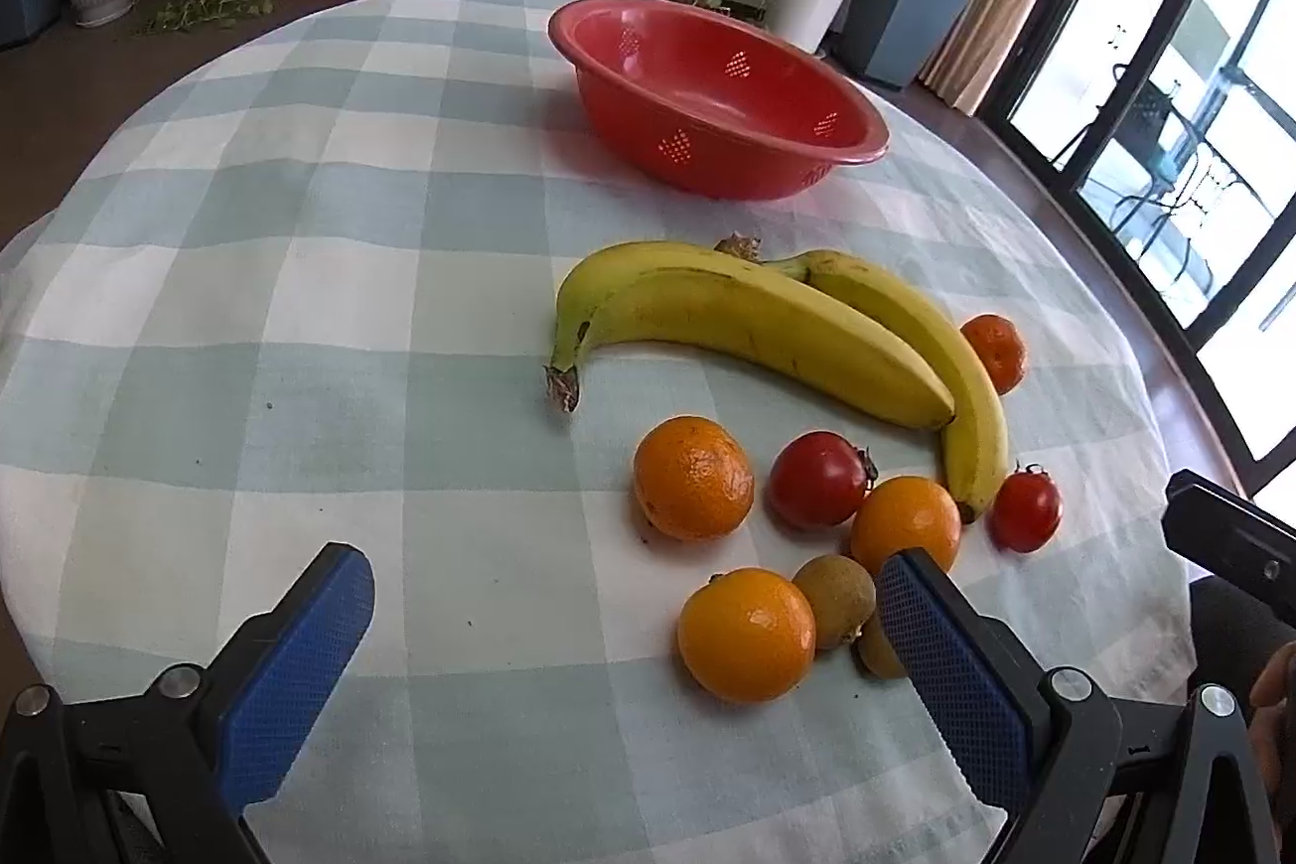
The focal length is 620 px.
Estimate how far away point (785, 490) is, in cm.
18.9
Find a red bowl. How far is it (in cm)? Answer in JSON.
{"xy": [733, 137], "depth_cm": 24.3}
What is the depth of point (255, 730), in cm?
6.0
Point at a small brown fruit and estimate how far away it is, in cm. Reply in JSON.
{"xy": [838, 585], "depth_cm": 16.2}
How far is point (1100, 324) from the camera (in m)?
0.360
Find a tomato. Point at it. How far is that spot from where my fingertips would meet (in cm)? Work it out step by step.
Where the fingertips would meet: at (621, 538), depth ≈ 13.1 cm
Tomato: at (821, 478), depth ≈ 18.5 cm
Forward = object depth − fingertip depth = 18.5 − 13.1 = 5.4 cm
Right of the fingertips ≈ 6.3 cm
Down from the fingertips ≈ -0.3 cm
Total distance = √(forward² + right² + down²) = √(5.4² + 6.3² + (-0.3)²) = 8.3 cm
